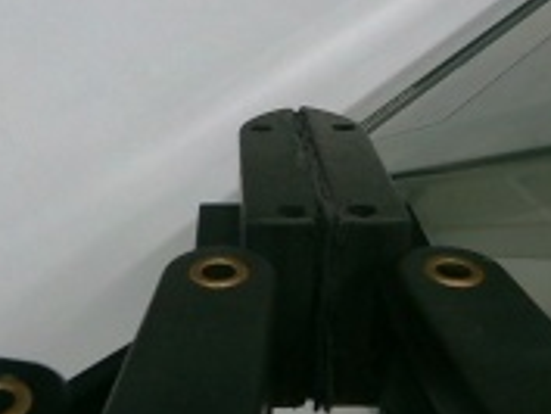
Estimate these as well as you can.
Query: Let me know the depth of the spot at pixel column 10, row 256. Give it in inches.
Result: 6.9 in.
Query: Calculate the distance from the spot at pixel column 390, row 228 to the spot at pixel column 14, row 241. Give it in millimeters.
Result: 124 mm.
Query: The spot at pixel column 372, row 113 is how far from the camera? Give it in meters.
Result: 0.205 m.
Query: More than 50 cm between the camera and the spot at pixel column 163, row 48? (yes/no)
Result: No.
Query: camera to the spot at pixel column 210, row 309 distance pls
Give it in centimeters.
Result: 7.2 cm.
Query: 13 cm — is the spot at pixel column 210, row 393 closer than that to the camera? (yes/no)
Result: Yes.
